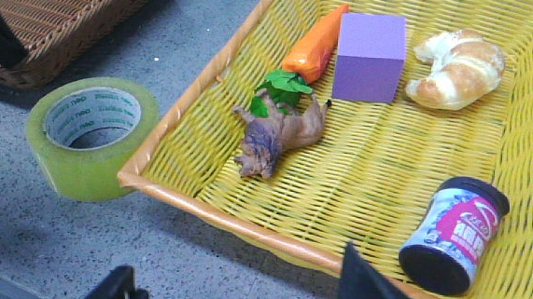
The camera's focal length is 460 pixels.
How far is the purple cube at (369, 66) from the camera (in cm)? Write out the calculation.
Physical size ≈ 8.1 cm
Edges: (366, 100), (375, 15)
Size in pixels = √((375 − 366)² + (100 − 15)²) = 85 px
Depth = focal length × physical size / size in pixels = 460 × 8.1 / 85 = 43.8 cm
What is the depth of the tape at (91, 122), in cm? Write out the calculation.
Physical size ≈ 11.7 cm
Edges: (63, 195), (109, 77)
Size in pixels = √((109 − 63)² + (195 − 77)²) = 127 px
Depth = focal length × physical size / size in pixels = 460 × 11.7 / 127 = 42.4 cm
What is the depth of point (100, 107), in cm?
43.6
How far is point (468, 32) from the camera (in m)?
0.452
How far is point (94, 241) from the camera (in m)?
0.368
